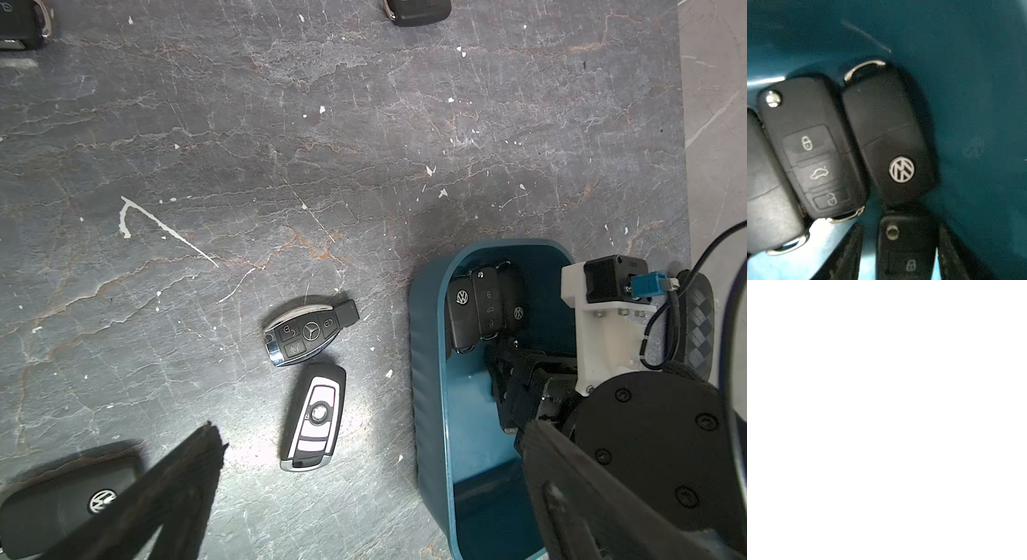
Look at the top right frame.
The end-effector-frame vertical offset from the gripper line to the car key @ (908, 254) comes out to 2 millimetres down.
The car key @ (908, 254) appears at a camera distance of 85 millimetres.
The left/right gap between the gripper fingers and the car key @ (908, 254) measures 3 millimetres to the right.
